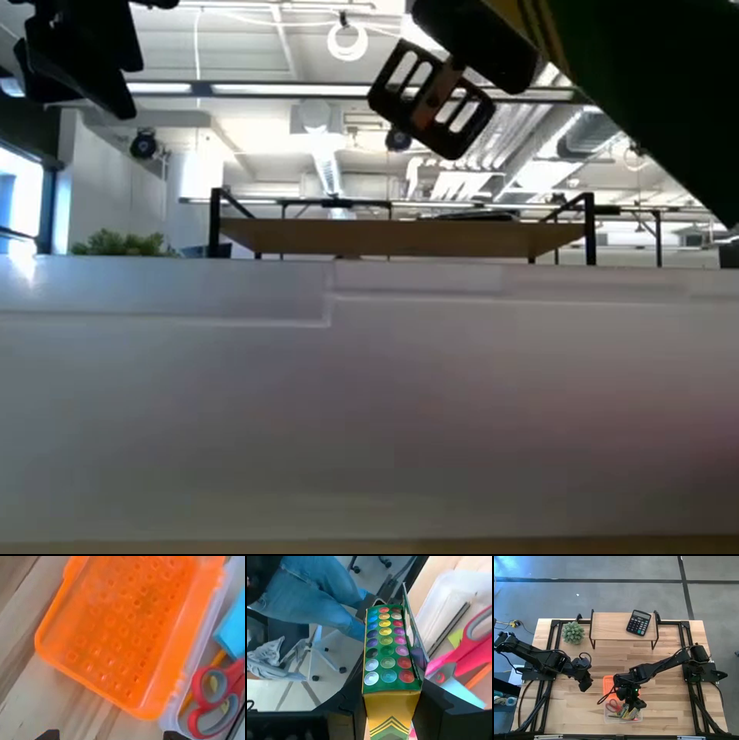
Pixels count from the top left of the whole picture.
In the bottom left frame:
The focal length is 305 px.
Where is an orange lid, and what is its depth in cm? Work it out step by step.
Location: (129, 615)
Opposite edges: (63, 571), (197, 631)
Apparent size = sqrt((197 - 63)^2 + (631 - 571)^2) = 147 px
True size: about 14.1 cm
Distance = focal length * true size / apparent size = 305 * 14.1 / 147 = 29.3 cm
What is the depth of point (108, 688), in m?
0.287
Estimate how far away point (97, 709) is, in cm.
28.5
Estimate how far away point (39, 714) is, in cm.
26.8
